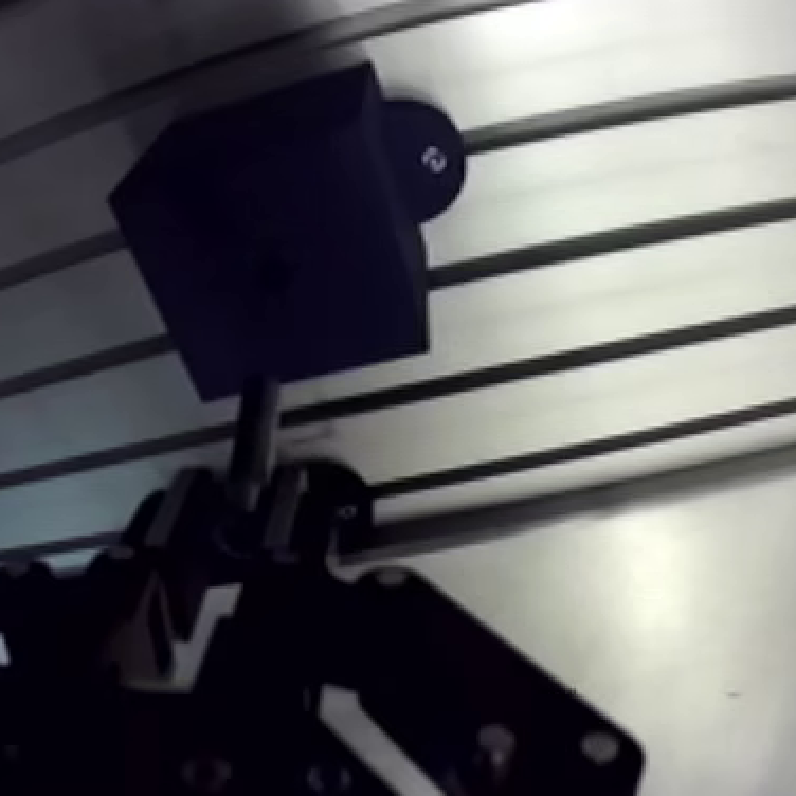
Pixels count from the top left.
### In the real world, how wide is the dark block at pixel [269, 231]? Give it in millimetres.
76

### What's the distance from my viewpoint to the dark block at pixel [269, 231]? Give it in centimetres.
21.7

